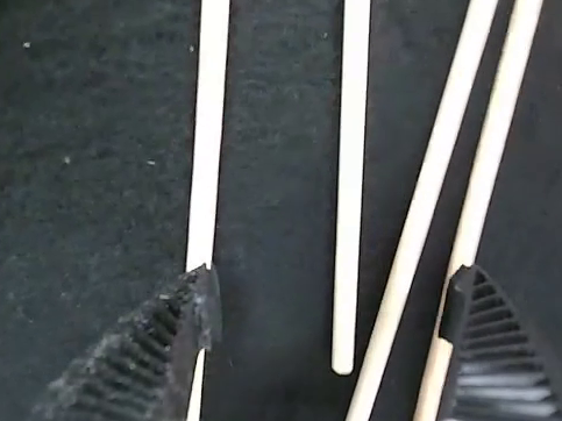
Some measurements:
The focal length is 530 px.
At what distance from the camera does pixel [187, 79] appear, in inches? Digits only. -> 4.8
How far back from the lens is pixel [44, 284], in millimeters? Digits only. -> 123
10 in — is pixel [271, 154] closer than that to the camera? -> yes
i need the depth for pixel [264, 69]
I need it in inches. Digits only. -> 4.9
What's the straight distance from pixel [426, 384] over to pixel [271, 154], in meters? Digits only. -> 0.084
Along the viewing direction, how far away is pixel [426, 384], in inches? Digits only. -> 6.2
